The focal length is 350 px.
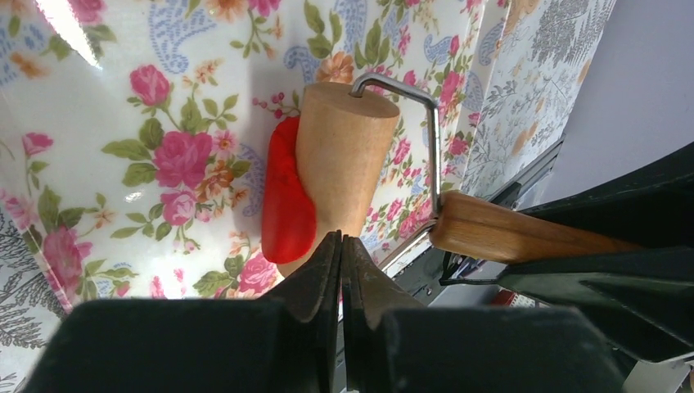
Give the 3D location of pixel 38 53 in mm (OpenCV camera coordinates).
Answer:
(-88, -42, 99)

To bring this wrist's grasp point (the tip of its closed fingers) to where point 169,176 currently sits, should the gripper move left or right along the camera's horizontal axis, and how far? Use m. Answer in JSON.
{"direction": "left", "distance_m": 0.070}

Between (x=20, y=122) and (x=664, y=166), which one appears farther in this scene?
(x=664, y=166)

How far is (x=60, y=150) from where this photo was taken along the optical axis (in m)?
0.112

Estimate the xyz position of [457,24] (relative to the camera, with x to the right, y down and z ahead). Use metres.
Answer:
(0.075, -0.120, 0.240)

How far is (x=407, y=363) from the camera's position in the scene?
3.1 centimetres

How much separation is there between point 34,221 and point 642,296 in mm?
229

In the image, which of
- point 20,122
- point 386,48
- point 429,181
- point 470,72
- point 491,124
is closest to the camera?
point 20,122

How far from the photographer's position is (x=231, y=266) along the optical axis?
0.608 feet

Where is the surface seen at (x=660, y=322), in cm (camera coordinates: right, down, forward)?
(13.4, 5.2, 15.0)

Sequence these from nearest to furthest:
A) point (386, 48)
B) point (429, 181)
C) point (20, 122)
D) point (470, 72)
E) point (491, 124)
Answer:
point (20, 122), point (386, 48), point (470, 72), point (429, 181), point (491, 124)

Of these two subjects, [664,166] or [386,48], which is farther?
[386,48]

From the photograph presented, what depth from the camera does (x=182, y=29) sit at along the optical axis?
12.2cm

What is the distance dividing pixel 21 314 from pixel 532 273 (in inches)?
8.04

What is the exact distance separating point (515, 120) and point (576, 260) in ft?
1.036

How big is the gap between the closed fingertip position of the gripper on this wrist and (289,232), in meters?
0.025

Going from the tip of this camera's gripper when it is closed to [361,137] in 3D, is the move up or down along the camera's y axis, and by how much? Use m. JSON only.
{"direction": "up", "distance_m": 0.043}

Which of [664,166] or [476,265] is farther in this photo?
[476,265]

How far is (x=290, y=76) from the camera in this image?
0.527 feet

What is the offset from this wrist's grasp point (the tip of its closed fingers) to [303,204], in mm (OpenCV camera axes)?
(-17, -17, 3)

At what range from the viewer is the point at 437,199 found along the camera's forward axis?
0.164 metres

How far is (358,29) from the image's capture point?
177 mm

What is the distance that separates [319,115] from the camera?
13.4 cm

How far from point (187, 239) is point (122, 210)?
0.032m

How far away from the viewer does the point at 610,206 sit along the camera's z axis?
167mm

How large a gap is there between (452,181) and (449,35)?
138 millimetres
